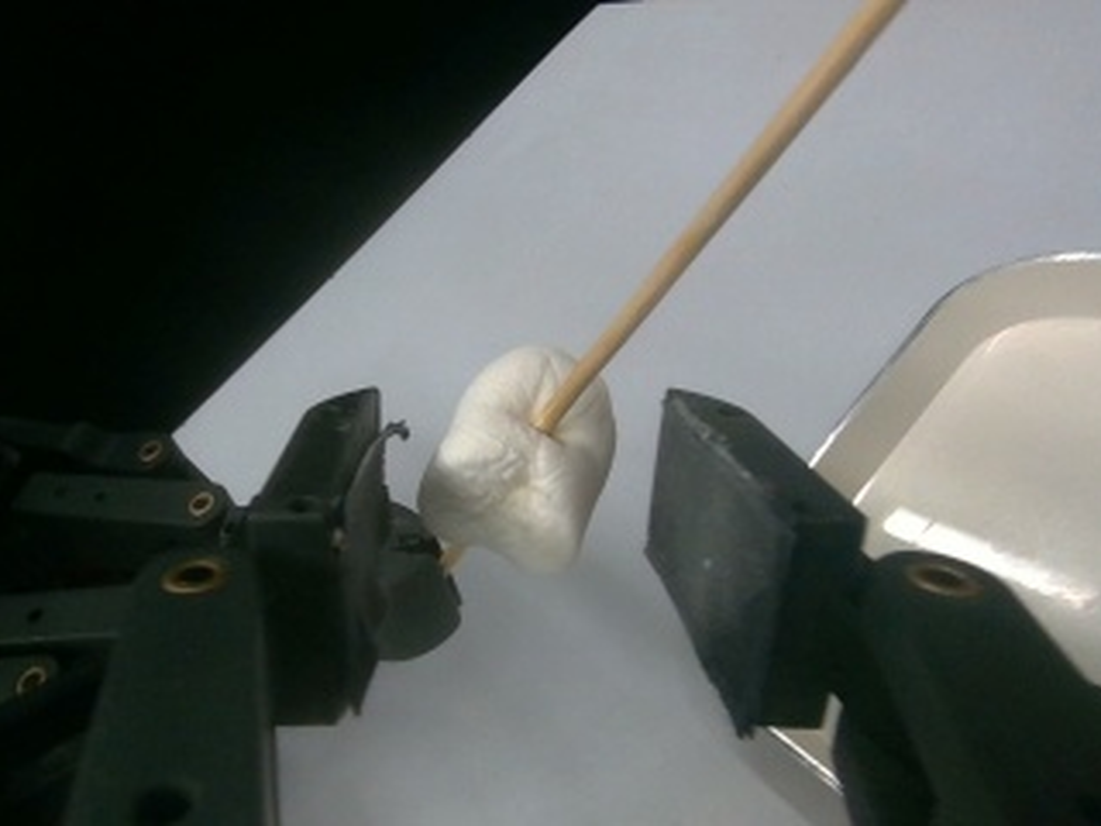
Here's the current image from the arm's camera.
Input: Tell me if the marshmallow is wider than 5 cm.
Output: no
